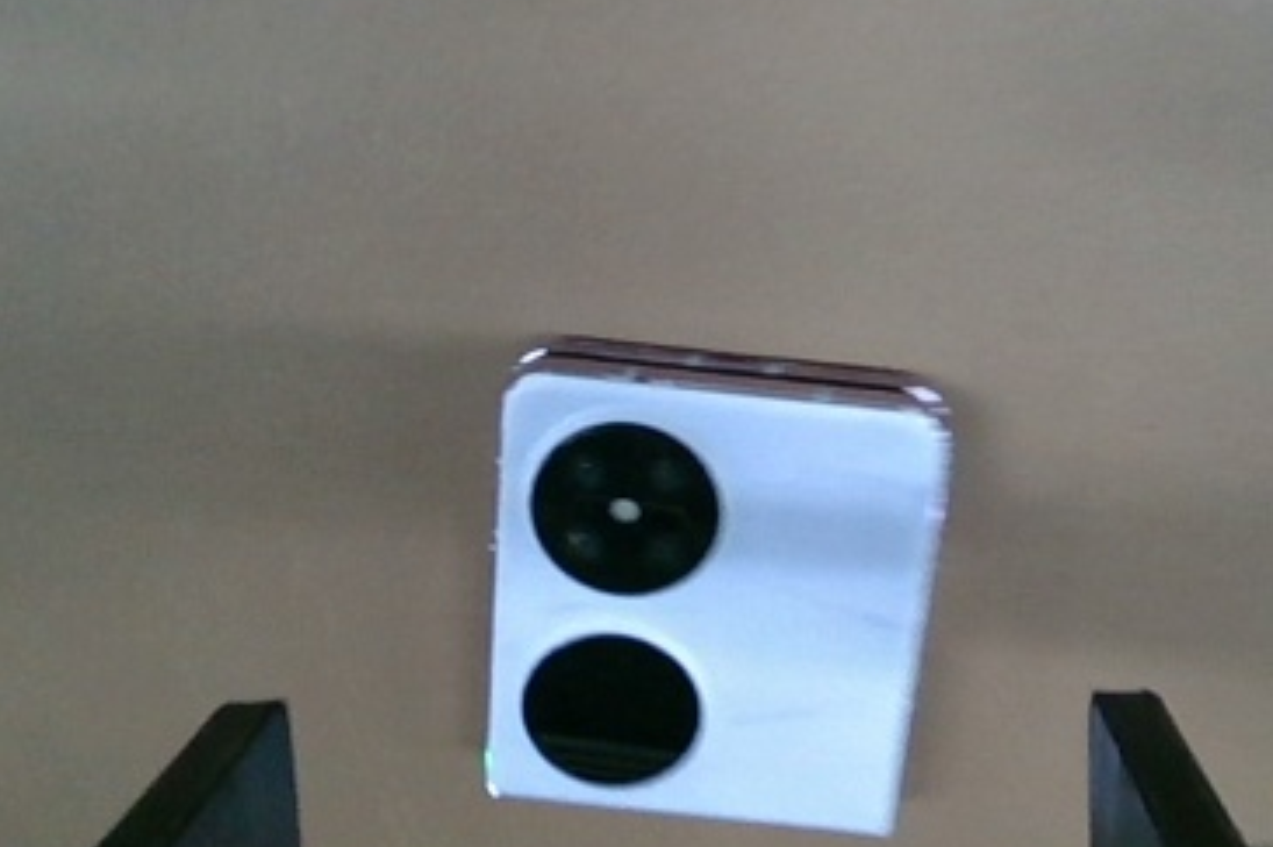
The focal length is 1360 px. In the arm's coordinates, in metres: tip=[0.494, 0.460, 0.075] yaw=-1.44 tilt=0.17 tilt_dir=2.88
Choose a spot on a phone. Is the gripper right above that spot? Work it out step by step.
Phone: at (716, 590)
Where the gripper would land: (734, 504)
Error right in the image: about -0.003 m
Error up in the image: about -0.016 m
Image right, in the arm's axes = (cos(yaw), sin(yaw)) = (cos(-1.44), sin(-1.44)) = (0.130, -0.991)
Image up, in the arm's axes = (-sin(yaw), cos(yaw)) = (0.991, 0.130)
Move = error right * image right + error up * image up = -0.003 * (0.130, -0.991) + (-0.016) * (0.991, 0.130) = (-0.016, 0.001) m
Goal = tip + move = (0.494, 0.460) + (-0.016, 0.001) = (0.478, 0.461) m
Distance to move = sqrt((-0.016)^2 + 0.001^2) = 0.016 m
Lined up (within 0.02 m)? 0.016 < 0.02, so yes
